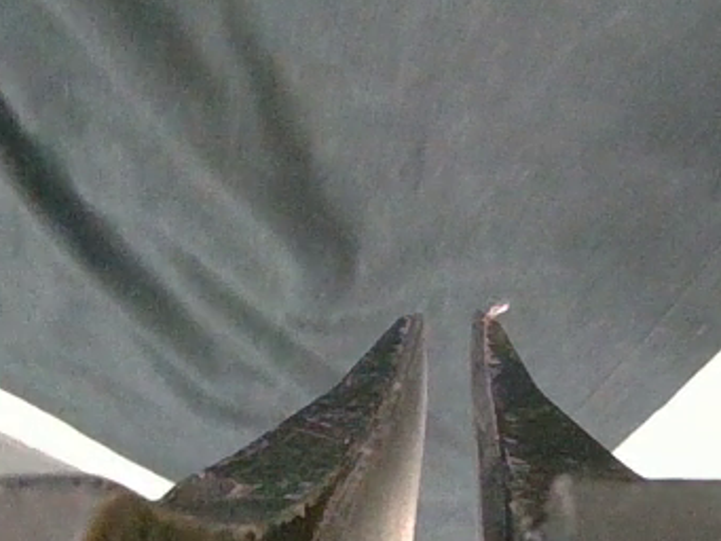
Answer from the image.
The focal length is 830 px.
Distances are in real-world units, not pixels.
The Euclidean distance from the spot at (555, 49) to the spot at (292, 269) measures 0.113 m.
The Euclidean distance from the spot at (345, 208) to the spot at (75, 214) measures 0.093 m.
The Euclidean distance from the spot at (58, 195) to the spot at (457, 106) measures 0.137 m.
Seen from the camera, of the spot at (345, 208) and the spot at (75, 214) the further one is the spot at (75, 214).
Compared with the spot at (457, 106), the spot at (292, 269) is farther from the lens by 0.061 m.
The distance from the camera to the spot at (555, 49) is 0.179 m.
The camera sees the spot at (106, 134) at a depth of 0.243 m.
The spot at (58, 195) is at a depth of 0.269 m.
